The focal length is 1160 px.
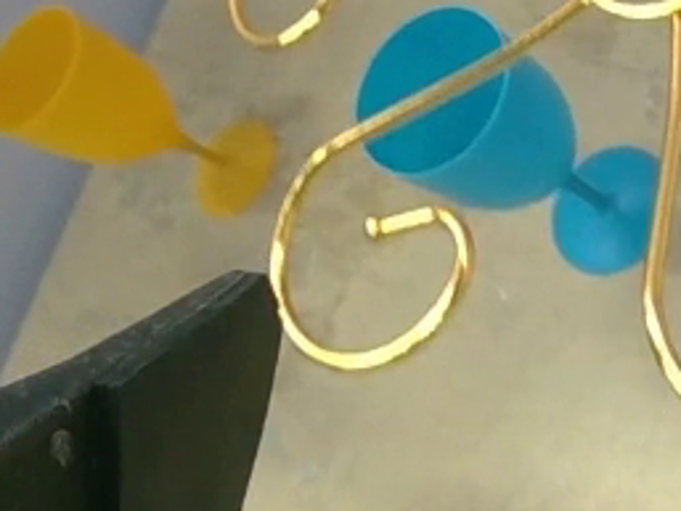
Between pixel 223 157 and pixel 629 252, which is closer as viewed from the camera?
pixel 629 252

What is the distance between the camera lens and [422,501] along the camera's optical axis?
646 mm

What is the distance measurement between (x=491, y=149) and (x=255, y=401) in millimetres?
351

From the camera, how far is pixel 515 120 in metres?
0.487

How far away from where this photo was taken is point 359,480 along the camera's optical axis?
2.228 feet

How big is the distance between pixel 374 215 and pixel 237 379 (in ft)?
1.964

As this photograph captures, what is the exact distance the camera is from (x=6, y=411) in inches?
4.19

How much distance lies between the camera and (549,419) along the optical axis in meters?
0.607

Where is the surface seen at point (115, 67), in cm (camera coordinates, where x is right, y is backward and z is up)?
(-12.8, -72.6, 11.3)

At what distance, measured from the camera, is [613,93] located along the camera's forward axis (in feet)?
2.123

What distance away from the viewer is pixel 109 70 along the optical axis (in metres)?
0.723

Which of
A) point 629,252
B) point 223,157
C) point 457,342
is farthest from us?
point 223,157

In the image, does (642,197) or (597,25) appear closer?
(642,197)

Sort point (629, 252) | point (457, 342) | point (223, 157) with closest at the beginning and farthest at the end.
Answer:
point (629, 252)
point (457, 342)
point (223, 157)

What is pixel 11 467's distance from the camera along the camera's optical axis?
0.096m

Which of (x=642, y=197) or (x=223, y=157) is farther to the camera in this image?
(x=223, y=157)

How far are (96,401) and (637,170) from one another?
0.540 meters

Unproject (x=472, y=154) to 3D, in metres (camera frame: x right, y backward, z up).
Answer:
(0.056, -0.484, 0.042)

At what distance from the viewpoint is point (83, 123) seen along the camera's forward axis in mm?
723

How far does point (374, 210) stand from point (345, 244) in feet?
0.094

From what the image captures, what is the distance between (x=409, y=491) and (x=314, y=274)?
16.7cm

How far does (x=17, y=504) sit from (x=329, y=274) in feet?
2.140

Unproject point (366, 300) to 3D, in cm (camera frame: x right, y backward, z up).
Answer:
(1.9, -72.0, -2.7)
